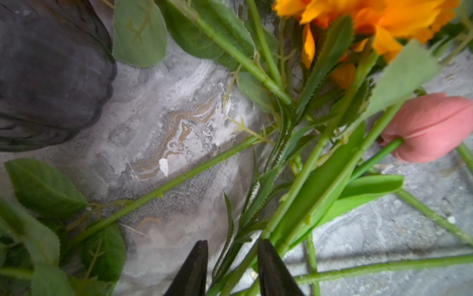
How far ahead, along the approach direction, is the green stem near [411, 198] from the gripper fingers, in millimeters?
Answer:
33 millimeters.
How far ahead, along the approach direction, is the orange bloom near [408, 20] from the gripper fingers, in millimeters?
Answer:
10 millimeters.
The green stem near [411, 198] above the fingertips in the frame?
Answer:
Yes.
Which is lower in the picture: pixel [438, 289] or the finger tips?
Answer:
Pixel [438, 289].
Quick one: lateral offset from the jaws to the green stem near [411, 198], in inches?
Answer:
Right: 5.3 inches.
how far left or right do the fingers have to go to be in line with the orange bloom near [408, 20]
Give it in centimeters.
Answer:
Right: 6.2 centimeters.
